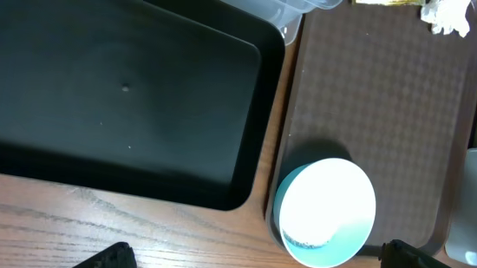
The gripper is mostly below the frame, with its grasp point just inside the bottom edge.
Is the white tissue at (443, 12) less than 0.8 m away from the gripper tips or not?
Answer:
Yes.
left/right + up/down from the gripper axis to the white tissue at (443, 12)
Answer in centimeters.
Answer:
Right 23.9 cm, up 8.1 cm.
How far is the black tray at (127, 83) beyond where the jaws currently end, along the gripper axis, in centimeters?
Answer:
19.7 cm.
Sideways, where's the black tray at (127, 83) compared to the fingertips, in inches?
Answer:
Left 4.8 in.
